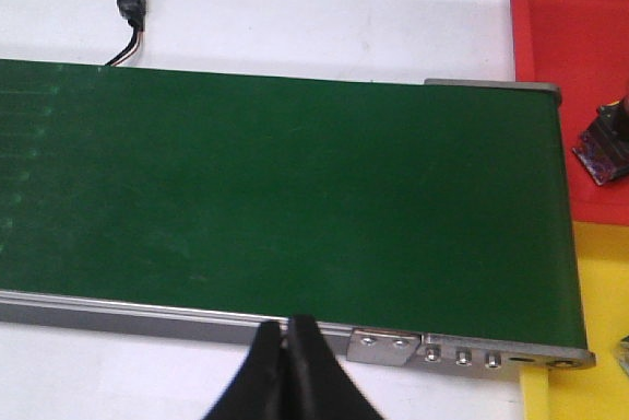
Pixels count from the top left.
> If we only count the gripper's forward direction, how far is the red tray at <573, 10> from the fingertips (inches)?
Estimated 14.3 inches.
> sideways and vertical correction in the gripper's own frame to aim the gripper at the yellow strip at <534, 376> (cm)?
Shift 12.7 centimetres right and 11.0 centimetres down.
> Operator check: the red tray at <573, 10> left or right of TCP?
Right.
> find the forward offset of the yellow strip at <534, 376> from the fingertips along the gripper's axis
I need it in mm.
Something like 140 millimetres.
